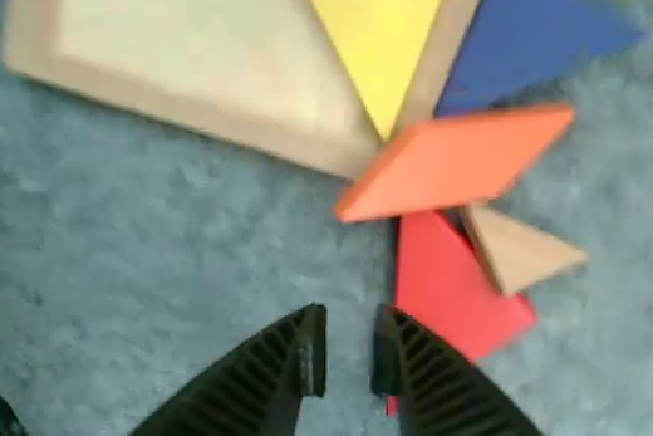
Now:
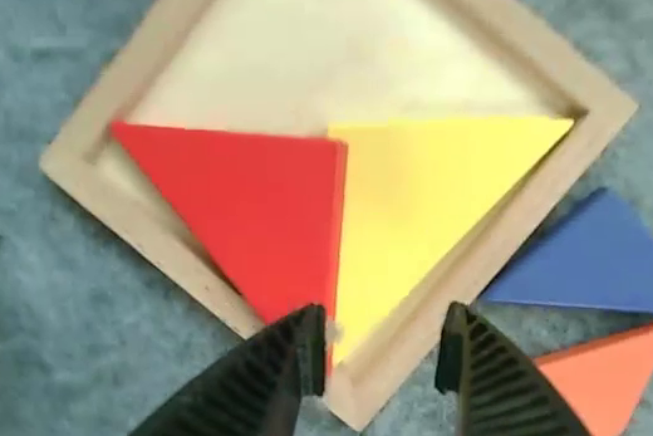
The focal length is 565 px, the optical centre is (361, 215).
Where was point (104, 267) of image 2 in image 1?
[36, 80]
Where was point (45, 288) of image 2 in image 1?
out of view
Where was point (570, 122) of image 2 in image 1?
out of view
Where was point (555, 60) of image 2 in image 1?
out of view
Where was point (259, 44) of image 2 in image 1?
out of view
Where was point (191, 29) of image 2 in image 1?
out of view
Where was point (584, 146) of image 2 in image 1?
out of view
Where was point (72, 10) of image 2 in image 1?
out of view
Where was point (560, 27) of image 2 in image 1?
out of view
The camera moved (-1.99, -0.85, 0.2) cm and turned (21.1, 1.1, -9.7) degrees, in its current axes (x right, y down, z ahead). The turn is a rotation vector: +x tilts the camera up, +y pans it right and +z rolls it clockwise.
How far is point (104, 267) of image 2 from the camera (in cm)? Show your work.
In image 1: (36, 80)
Lens distortion: small
With the camera's turn undone = (36, 80) rotated by (-21.1, -1.1, 9.7) degrees = (43, 237)
Shift in x = 43 - 104 = -61 px
Pixels from centre = 43 - 361 = -318 px
Depth = (focal length · move right - pixels from centre · move ahead) / shift = (565 · (-1.99) - (-318) · 0.2) / (-61) = (-1124.35 - (-63.6)) / (-61) = -1060.75 / (-61) = 17.4 cm
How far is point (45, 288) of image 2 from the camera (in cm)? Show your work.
In image 1: out of view, so can't triangulate
Depth ≈ 17.3 cm
